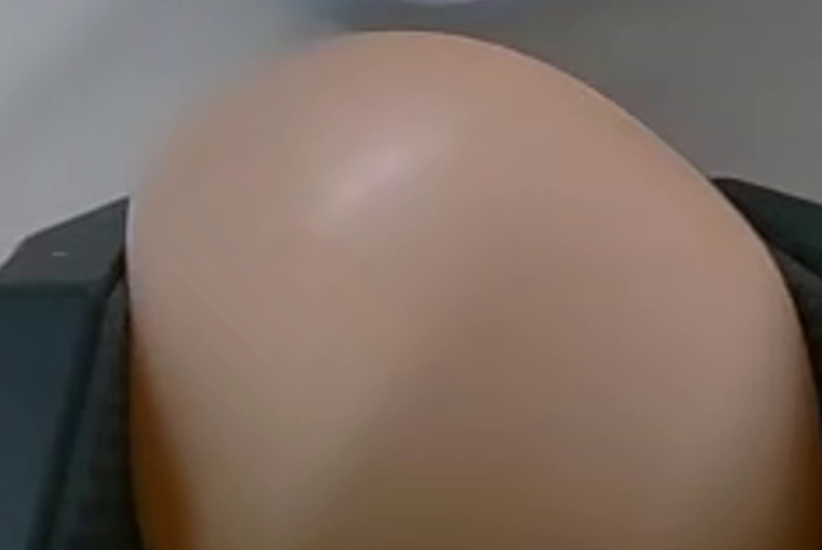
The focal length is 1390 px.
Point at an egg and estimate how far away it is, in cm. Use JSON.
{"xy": [477, 443], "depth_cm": 6.8}
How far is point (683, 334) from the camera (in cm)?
7.0
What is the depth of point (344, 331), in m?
0.07
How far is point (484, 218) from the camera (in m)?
0.07
